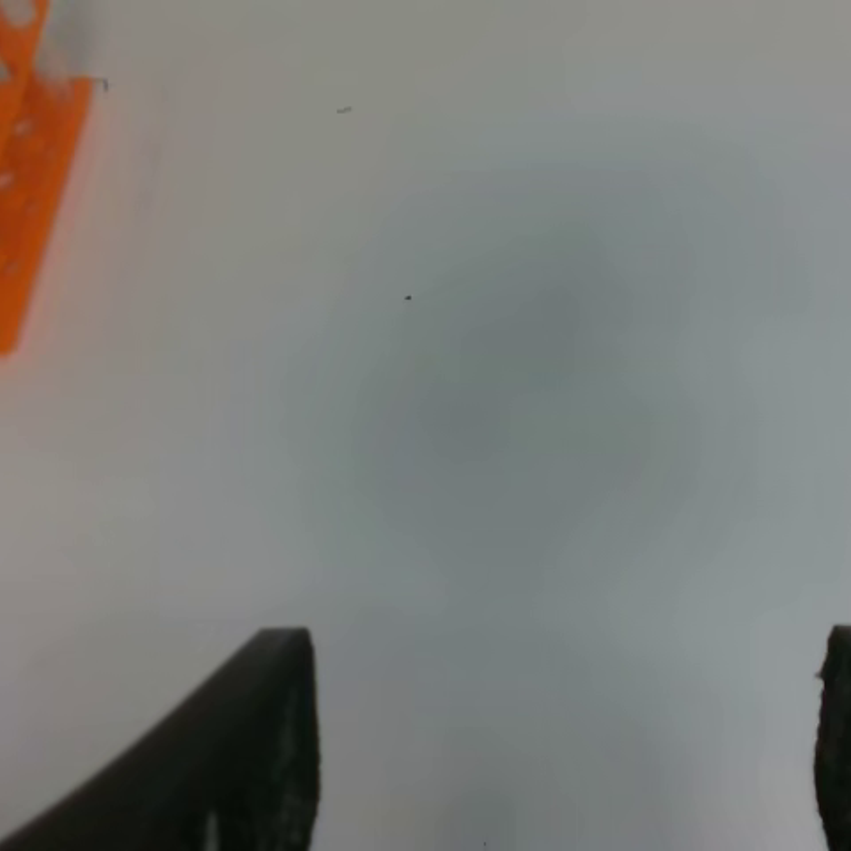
In this image, the orange rack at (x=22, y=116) sits on the gripper's left.
In image space, the end effector points at the orange rack after moving up.
